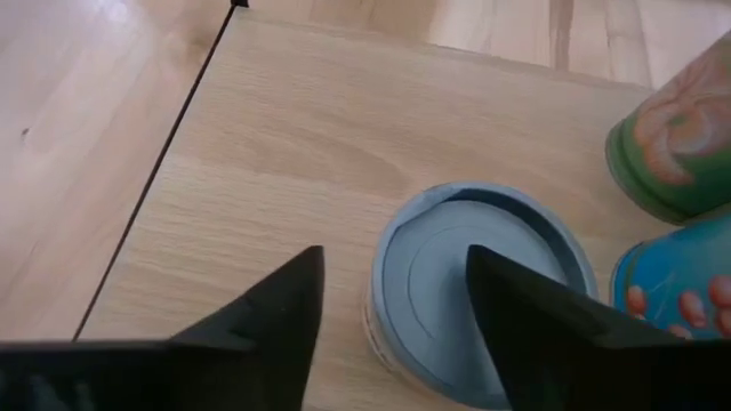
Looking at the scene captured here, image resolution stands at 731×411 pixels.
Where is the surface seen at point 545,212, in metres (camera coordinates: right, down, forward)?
(0.054, 0.002, 0.112)

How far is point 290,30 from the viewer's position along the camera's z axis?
217 millimetres

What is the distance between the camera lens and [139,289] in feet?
0.50

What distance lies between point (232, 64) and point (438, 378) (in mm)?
187

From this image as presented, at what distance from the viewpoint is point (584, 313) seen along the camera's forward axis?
0.07 metres

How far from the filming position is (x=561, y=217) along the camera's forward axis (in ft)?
0.59

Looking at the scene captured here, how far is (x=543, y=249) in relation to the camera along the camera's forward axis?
0.11 m

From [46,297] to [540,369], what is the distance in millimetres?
230

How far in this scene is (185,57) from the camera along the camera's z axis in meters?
0.26

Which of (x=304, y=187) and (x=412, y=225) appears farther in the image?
(x=304, y=187)

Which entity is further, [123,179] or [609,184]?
[123,179]

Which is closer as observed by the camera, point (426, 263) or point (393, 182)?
point (426, 263)

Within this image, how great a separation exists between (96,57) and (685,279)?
0.35 metres

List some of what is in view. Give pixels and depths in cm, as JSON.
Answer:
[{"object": "light-wood shelf", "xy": [286, 148], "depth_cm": 18.5}]

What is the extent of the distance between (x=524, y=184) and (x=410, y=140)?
0.199 ft

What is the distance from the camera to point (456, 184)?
11.4 centimetres

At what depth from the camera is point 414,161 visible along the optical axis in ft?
0.61

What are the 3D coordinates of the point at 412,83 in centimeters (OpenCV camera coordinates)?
(2.7, -6.7, 20.7)
